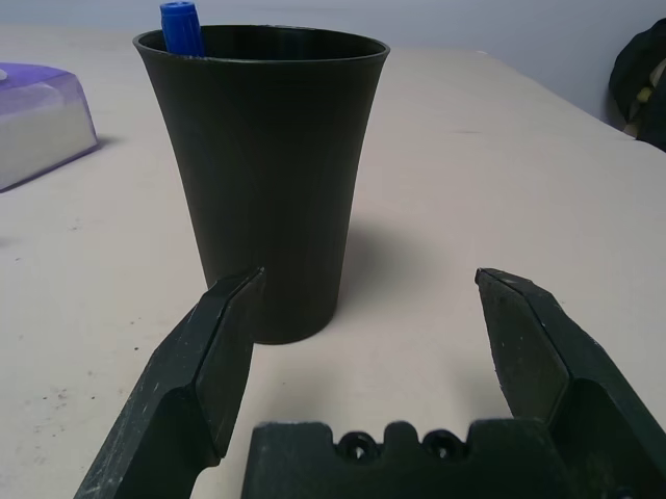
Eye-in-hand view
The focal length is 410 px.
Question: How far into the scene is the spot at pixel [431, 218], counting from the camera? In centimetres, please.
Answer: 26.5 centimetres

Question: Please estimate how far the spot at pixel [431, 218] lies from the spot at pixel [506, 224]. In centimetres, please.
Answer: 4.9 centimetres

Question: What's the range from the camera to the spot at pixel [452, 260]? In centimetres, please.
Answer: 22.7 centimetres

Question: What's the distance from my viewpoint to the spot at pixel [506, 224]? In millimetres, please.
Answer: 265 millimetres

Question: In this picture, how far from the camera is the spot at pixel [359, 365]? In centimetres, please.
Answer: 16.3 centimetres

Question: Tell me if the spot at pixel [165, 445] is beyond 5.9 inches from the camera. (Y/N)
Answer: N

